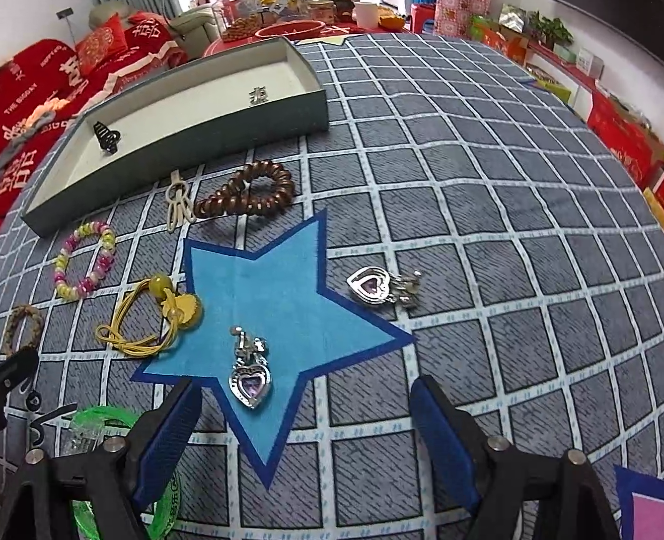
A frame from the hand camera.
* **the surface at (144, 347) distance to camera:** 133 millimetres.
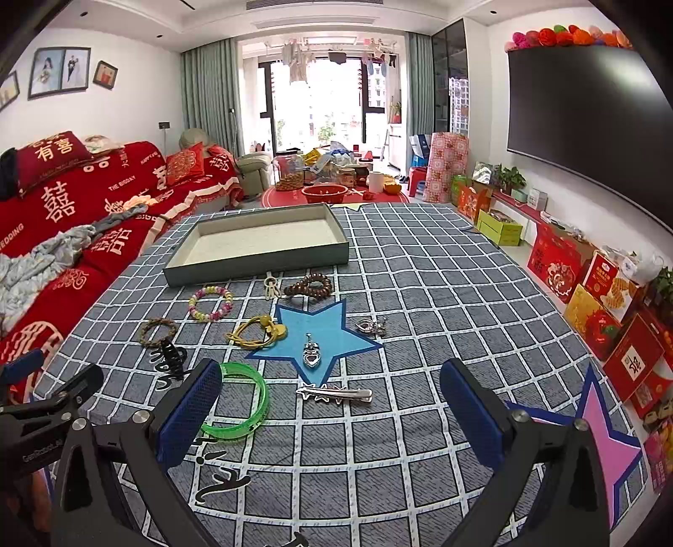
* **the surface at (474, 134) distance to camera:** 2090 millimetres.
